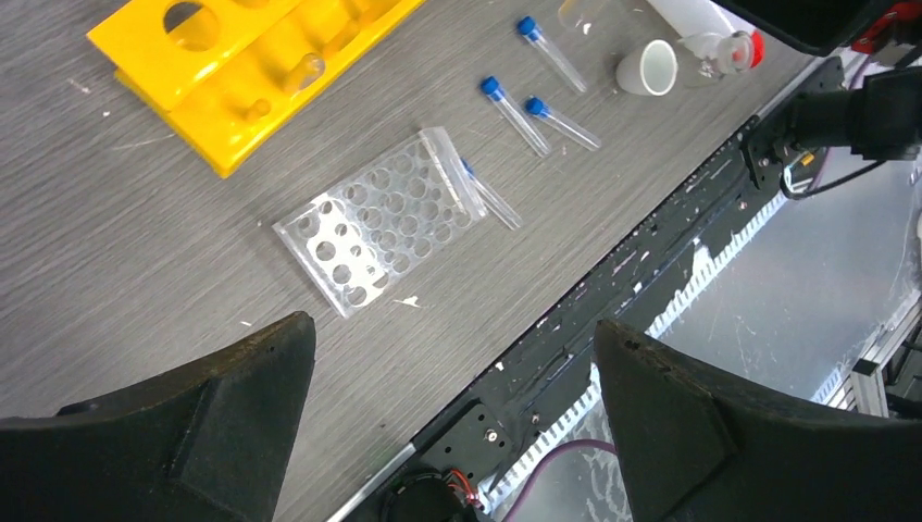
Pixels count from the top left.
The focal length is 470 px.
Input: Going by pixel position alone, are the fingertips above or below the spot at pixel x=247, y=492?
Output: Above
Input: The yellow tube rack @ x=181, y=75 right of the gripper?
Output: No
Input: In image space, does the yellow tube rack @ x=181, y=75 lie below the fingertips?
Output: No
